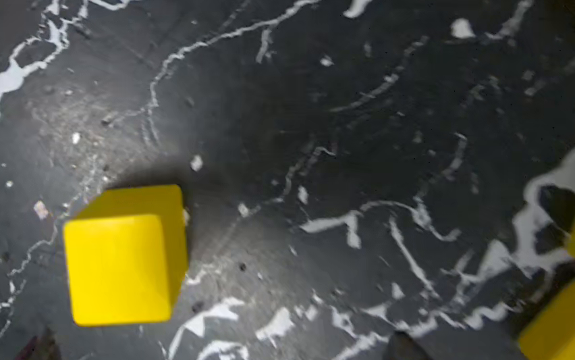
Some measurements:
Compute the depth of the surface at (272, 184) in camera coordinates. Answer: 15.7 centimetres
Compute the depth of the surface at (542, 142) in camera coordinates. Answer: 15.8 centimetres
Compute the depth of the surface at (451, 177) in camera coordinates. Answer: 15.9 centimetres
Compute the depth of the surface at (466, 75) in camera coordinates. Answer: 15.1 centimetres
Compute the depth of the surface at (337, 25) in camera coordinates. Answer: 14.5 centimetres
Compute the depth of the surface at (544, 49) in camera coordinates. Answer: 15.1 centimetres
